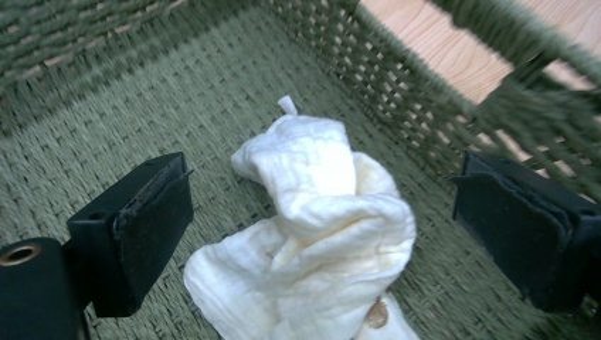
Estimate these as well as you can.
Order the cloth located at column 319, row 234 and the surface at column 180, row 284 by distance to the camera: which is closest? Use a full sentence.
Of the two, the cloth located at column 319, row 234 and the surface at column 180, row 284, the one nearest the camera is the cloth located at column 319, row 234.
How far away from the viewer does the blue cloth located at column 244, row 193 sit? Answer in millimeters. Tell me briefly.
I can't find the blue cloth in this picture.
